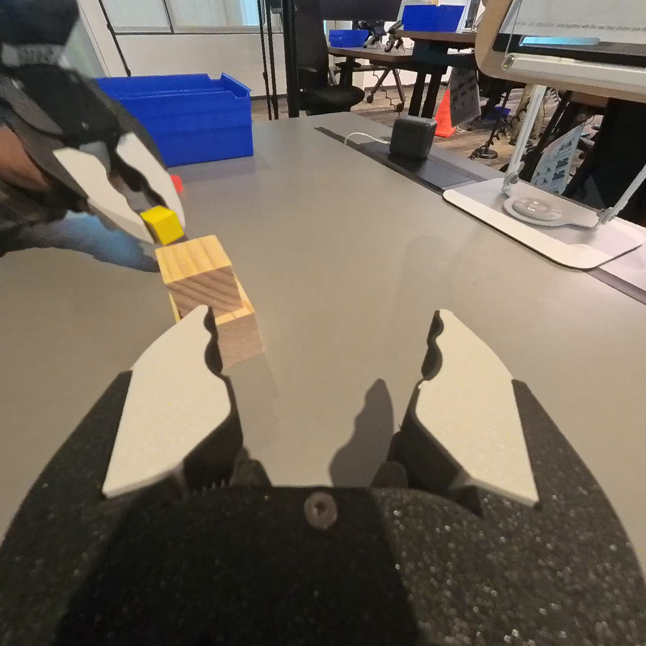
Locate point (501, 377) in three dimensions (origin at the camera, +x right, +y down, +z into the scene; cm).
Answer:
(5.5, 1.7, 8.4)

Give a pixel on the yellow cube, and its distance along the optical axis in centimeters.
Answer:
(162, 223), 25.7 centimeters

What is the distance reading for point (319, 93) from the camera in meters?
2.196

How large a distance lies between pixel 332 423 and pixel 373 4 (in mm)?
4962

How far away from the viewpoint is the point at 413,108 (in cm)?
225.8

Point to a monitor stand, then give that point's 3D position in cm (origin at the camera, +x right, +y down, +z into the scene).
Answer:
(538,209), at (30.5, -16.0, 38.4)

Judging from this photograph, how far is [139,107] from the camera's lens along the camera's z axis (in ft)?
1.372

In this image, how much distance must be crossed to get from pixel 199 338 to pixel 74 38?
5337mm

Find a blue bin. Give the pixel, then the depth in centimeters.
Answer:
(185, 115), 45.0 centimeters

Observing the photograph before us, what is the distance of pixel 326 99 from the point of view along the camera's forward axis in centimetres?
212.2

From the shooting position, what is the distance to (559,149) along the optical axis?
132.2cm

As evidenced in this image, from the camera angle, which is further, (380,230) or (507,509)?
(380,230)

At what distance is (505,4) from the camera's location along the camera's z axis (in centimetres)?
31.5

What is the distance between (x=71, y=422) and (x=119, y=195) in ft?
0.628

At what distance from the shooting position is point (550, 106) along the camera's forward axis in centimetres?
321.2

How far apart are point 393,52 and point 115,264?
276.3 cm

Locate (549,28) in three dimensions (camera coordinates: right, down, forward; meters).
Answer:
(0.239, -0.311, 0.286)

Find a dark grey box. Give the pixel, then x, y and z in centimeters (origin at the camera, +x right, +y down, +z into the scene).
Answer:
[412,138], at (17.3, -35.6, 52.3)

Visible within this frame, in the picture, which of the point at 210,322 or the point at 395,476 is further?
the point at 210,322

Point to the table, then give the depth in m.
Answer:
[349,227], 0.367 m

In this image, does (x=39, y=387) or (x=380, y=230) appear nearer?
(x=39, y=387)

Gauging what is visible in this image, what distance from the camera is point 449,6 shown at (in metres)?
1.519
